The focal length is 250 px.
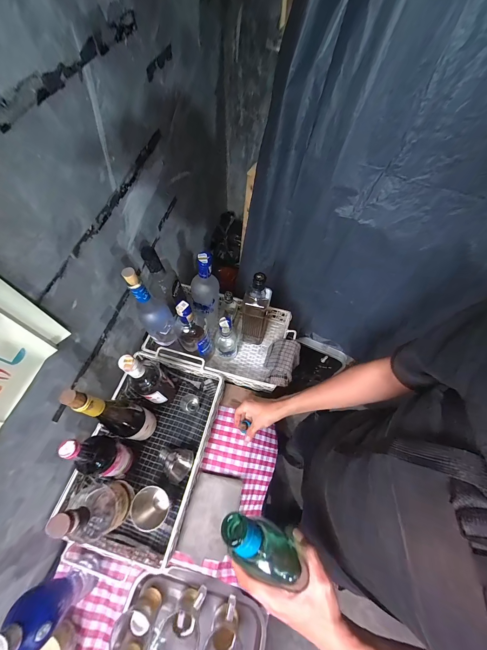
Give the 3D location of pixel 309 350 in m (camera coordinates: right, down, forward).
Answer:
(0.249, 0.094, 0.957)

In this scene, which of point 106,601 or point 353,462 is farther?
point 106,601

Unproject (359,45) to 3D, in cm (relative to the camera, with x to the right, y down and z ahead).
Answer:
(20.7, -50.1, 45.6)

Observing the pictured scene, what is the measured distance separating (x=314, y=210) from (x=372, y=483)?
1.772 ft

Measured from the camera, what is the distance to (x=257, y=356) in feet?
2.558

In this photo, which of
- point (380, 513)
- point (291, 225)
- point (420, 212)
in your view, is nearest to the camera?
point (380, 513)

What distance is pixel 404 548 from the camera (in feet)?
0.853

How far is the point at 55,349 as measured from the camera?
0.425 metres

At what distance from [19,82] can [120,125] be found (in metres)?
0.188

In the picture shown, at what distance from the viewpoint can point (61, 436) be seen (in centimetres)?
50.0

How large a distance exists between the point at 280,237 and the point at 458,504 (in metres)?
0.626

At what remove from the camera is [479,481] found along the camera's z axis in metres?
0.201

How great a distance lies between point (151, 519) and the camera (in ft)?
1.873

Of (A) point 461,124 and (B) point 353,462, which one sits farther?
(A) point 461,124

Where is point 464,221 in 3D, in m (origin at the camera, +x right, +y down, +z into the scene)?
(0.420, -0.197, 0.484)

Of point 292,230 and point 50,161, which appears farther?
point 292,230

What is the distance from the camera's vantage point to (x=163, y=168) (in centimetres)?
61.7

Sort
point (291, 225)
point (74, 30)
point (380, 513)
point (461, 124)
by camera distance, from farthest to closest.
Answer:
point (291, 225) → point (461, 124) → point (74, 30) → point (380, 513)

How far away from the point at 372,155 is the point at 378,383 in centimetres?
42.7

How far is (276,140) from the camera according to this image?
0.497 m

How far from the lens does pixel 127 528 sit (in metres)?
0.567

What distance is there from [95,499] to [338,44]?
3.379 ft

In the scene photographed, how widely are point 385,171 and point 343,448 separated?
50.9 centimetres
